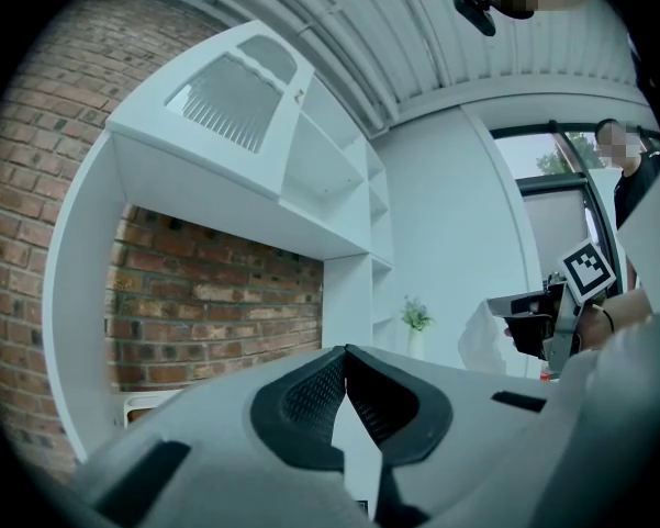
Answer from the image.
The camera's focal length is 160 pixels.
**Question:** What depth does the camera see point (242, 312) at?
**Answer:** approximately 510 millimeters

**Question:** camera to point (332, 265) distance pls
**Answer:** approximately 713 millimeters

**Question:** How far away does point (199, 309) sit from the point where this was shot?
**Answer:** approximately 407 millimeters

